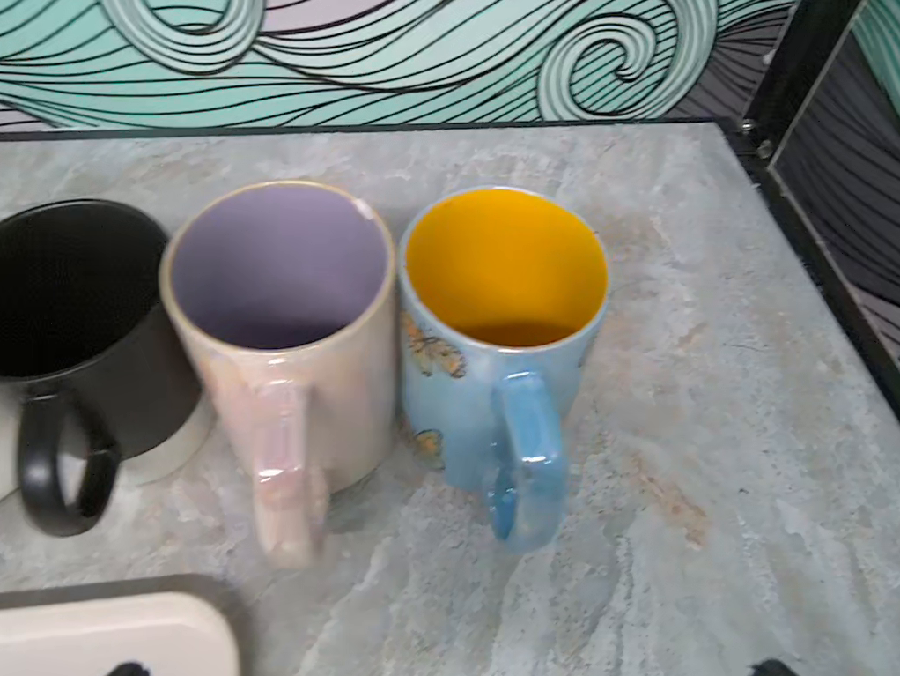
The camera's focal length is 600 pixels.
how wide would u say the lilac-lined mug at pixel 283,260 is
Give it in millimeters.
72 millimeters

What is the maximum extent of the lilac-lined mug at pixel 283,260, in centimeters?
13 centimeters

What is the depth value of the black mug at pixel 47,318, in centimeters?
27 centimeters

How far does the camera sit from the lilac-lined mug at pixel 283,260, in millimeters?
274 millimeters

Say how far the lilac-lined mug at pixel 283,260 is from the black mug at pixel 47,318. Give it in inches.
4 inches

